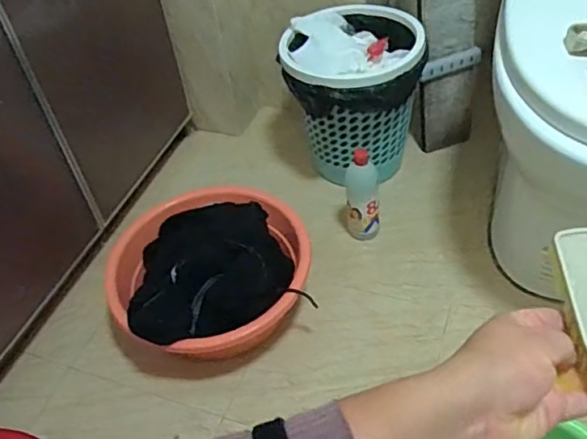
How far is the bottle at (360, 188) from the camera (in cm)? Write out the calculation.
Opposite edges: (360, 148), (363, 240)
Real size ≈ 17.0 cm
Apparent size = √((363 - 360)² + (240 - 148)²) = 92 px
Focal length ≈ 580 px
Distance from the camera = focal length · real size / apparent size = 580 · 17.0 / 92 = 107.2 cm
